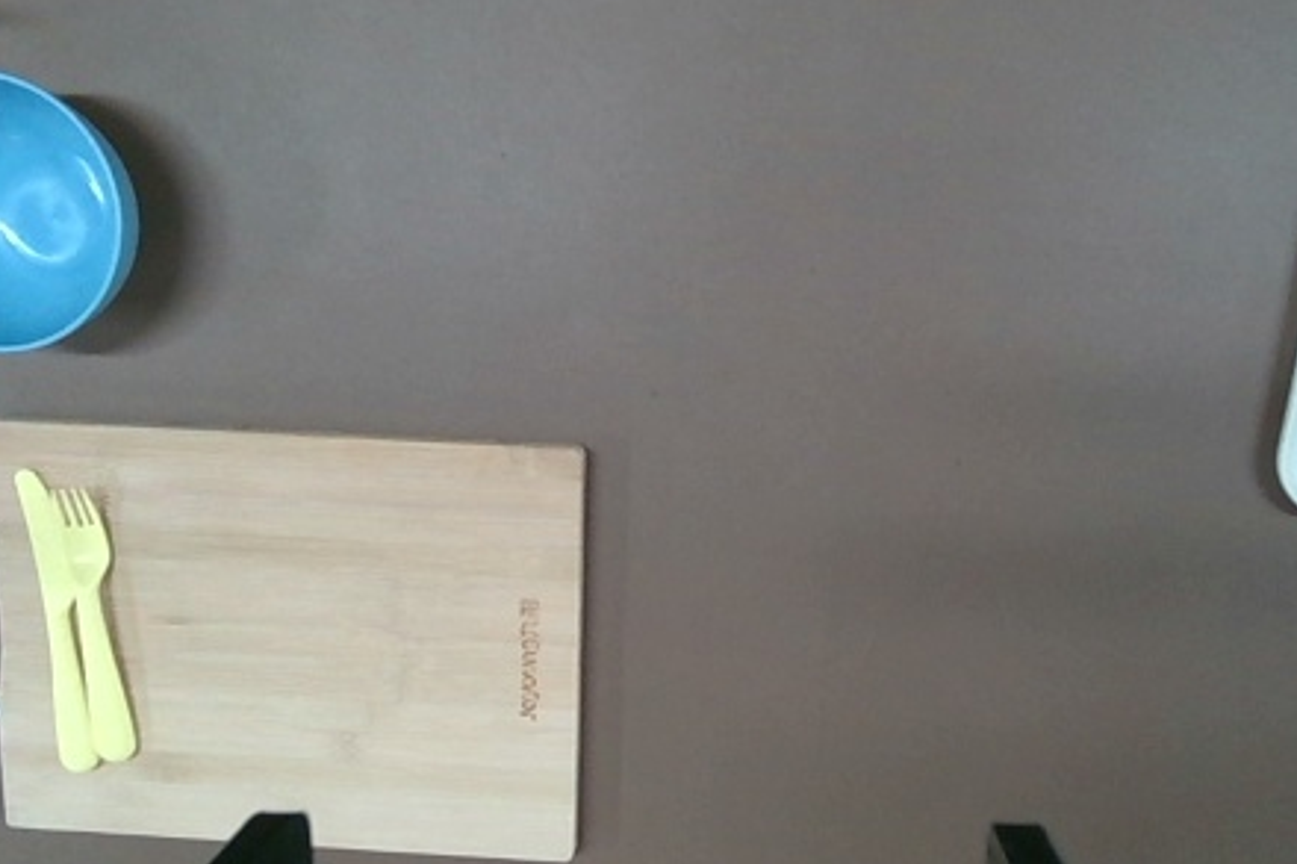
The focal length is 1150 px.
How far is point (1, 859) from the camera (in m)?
0.670
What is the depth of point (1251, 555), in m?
0.624
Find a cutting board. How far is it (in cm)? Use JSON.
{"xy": [343, 611], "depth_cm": 62.8}
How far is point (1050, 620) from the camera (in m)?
0.632
